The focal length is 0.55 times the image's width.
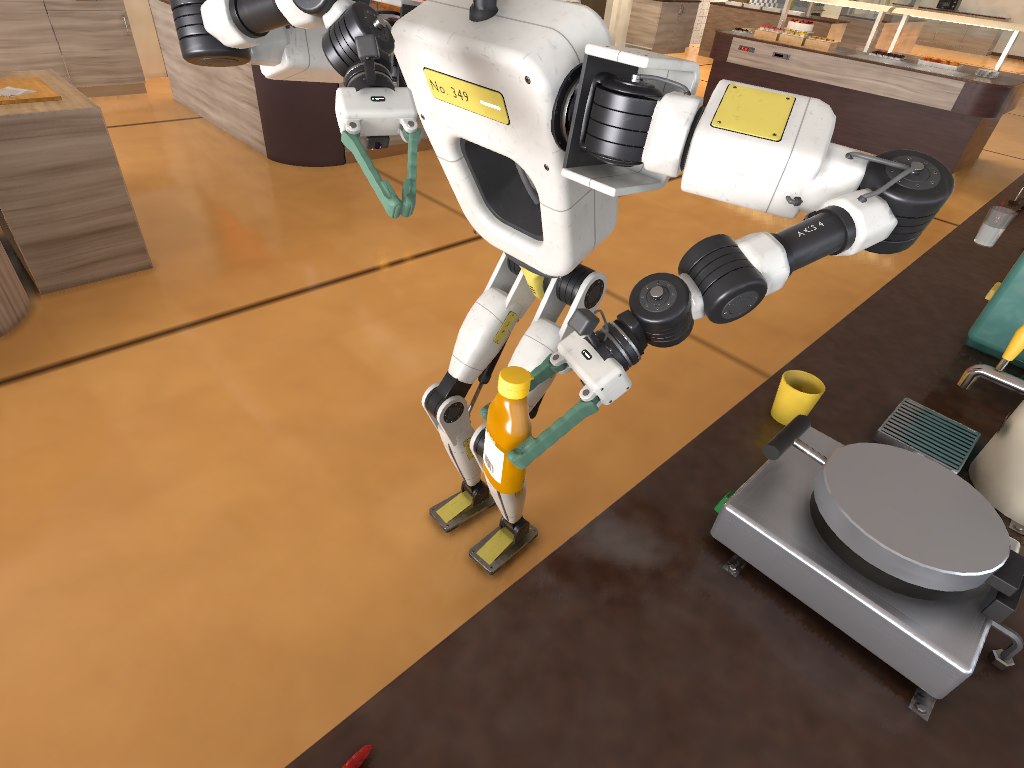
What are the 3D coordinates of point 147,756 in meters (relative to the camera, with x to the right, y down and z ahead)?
(-0.826, 0.844, 1.302)

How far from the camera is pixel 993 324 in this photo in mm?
1090

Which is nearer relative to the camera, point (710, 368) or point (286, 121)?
point (710, 368)

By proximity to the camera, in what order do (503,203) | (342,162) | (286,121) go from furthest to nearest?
1. (342,162)
2. (286,121)
3. (503,203)

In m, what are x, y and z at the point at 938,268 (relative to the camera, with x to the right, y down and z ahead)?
(1.230, -0.333, 1.656)

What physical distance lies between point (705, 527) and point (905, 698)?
28.9 centimetres

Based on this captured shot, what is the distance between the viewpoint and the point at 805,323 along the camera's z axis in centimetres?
313.3

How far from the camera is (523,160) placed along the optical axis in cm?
101.2

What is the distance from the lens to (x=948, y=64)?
582.3 cm

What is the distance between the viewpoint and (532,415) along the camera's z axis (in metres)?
1.514

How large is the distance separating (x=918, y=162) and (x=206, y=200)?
4015 mm

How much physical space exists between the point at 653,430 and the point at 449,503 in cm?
91.5

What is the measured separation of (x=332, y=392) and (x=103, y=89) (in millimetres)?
5129

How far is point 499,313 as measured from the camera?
1456 mm

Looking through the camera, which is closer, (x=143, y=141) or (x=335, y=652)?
(x=335, y=652)

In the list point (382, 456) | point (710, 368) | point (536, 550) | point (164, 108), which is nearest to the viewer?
point (536, 550)

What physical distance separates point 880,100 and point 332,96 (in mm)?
5487

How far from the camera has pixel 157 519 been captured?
179.7cm

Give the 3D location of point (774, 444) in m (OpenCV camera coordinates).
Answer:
(0.351, 0.081, 0.768)

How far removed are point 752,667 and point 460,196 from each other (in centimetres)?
105.8

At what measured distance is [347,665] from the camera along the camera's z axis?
4.913ft

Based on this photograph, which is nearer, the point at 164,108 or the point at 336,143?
the point at 336,143

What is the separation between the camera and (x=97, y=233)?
9.022 ft
